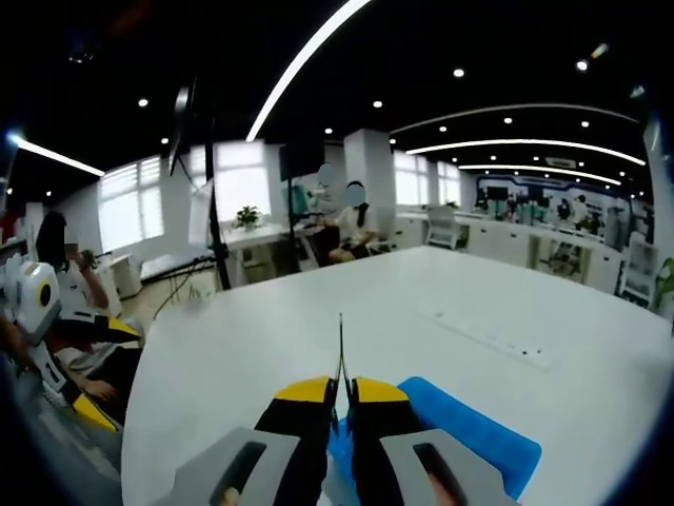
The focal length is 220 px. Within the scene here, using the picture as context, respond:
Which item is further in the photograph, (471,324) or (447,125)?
(447,125)

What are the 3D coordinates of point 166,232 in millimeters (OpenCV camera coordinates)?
(-3342, -759, 3320)

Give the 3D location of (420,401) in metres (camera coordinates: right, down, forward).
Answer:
(0.086, 0.138, 0.197)

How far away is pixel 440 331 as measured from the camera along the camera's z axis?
1.206 ft

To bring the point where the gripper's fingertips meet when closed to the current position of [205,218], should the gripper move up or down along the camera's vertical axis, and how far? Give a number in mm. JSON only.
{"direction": "up", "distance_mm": 227}

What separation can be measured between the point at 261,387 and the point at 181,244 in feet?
14.598

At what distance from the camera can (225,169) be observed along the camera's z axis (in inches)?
141.34

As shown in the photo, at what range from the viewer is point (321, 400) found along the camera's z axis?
0.076 metres

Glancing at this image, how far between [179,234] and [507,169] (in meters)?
7.691

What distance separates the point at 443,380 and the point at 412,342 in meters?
0.102

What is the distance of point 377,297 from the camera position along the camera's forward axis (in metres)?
0.528

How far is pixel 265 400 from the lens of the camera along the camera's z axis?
0.243 m

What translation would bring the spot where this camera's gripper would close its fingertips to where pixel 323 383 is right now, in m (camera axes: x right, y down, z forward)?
(-0.011, -0.012, -0.035)

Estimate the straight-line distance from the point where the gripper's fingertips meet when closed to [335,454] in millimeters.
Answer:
112

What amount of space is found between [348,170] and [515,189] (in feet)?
14.187

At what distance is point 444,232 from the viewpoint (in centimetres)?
264.6

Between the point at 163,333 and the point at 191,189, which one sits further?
the point at 191,189

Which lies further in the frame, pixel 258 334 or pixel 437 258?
pixel 437 258

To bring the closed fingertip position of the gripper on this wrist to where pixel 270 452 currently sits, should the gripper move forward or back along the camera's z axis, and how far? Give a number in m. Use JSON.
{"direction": "back", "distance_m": 0.082}

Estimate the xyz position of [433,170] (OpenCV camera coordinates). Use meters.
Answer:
(2.538, -2.745, 5.216)

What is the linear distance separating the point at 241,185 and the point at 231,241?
8.231 ft

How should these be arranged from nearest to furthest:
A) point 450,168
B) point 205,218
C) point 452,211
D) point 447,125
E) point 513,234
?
point 205,218, point 513,234, point 452,211, point 447,125, point 450,168

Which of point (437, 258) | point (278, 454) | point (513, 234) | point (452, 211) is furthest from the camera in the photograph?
point (452, 211)

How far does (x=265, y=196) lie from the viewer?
4089 mm

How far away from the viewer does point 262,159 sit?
3.905m

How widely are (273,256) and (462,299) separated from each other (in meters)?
2.642

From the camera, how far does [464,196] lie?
5208mm
